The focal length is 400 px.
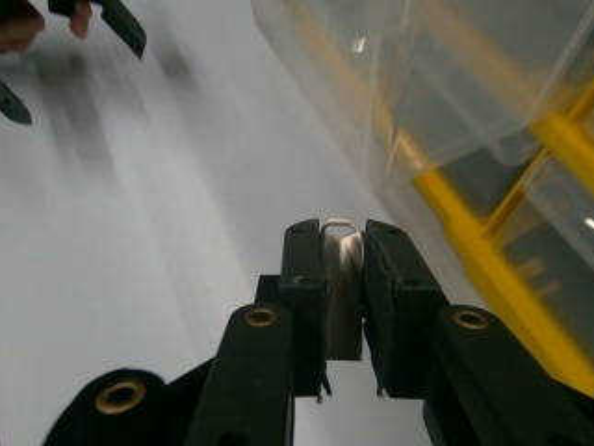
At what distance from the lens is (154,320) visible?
24.7 centimetres

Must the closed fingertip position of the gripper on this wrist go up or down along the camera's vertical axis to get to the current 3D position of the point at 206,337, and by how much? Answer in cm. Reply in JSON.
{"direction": "down", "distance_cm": 6.2}

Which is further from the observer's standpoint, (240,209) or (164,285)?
(240,209)

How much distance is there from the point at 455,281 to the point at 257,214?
0.451 feet

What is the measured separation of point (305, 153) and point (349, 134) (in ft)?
0.128

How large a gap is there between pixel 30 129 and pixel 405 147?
0.966 feet

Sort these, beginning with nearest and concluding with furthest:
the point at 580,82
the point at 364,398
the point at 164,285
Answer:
the point at 580,82, the point at 364,398, the point at 164,285

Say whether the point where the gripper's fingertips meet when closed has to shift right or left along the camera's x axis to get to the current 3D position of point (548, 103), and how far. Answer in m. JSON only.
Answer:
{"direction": "right", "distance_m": 0.084}

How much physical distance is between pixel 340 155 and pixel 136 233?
0.156 m

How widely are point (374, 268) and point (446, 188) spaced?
7.52 inches

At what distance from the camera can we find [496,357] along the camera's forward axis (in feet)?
0.187

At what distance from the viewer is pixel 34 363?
0.779 feet

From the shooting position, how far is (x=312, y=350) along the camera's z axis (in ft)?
0.239

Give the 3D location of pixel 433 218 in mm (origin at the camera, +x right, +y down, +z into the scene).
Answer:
(93, -3, 274)

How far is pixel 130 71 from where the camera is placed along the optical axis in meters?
0.356

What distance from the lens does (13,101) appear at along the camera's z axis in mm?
247

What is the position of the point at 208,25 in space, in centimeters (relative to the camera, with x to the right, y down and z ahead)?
(-8.4, -18.9, 38.5)

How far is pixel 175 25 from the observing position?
1.265 ft

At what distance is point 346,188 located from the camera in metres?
0.289

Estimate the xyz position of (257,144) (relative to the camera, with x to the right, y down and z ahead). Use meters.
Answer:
(-0.031, -0.061, 0.312)

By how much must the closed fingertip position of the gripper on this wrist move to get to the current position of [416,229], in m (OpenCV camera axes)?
(0.070, -0.002, 0.158)

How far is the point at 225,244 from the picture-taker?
271mm

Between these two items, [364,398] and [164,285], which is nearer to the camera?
[364,398]

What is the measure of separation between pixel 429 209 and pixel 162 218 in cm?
18.6

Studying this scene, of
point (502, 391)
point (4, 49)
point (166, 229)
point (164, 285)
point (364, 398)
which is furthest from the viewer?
point (4, 49)

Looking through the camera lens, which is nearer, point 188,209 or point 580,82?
point 580,82

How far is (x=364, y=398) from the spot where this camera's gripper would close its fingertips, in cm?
14.4
